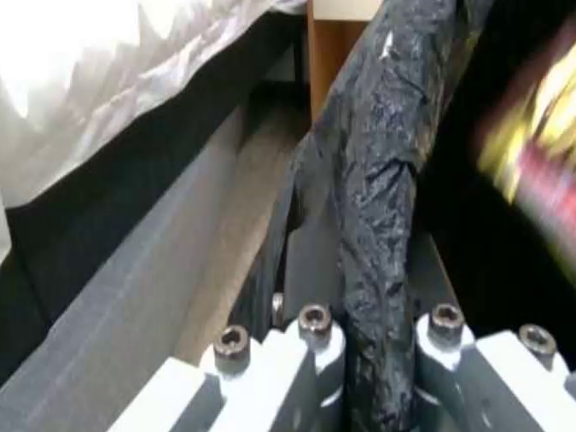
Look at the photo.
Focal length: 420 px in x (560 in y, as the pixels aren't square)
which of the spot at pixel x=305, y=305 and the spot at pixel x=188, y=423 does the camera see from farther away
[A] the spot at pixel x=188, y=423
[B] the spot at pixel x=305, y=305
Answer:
[B]
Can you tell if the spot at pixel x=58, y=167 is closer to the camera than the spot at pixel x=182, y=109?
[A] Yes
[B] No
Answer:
[A]
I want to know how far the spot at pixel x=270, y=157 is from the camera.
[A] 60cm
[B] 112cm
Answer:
[B]
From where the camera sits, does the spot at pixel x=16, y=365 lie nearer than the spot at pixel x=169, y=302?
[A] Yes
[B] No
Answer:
[A]
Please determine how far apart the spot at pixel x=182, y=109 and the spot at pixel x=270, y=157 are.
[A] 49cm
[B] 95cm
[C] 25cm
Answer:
[A]
